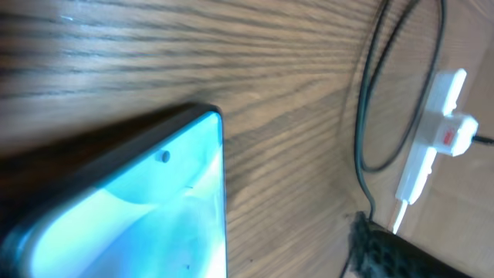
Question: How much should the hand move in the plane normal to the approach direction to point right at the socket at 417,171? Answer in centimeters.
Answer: 25.8 centimeters to the right and 13.7 centimeters down

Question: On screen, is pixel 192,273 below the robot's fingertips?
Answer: yes

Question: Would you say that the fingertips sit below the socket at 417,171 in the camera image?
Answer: yes

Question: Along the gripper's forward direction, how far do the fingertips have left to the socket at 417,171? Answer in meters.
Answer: 0.246 meters

